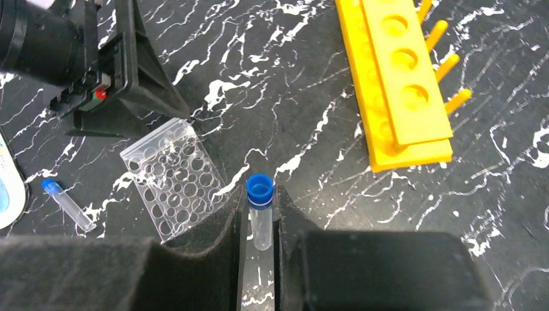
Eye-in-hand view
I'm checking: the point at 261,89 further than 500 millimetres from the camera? No.
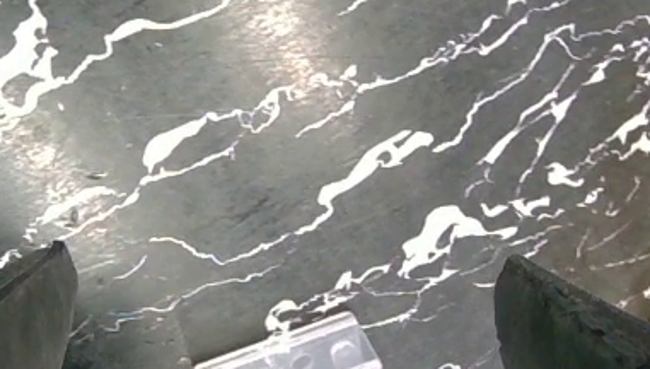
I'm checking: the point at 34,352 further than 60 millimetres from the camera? Yes.
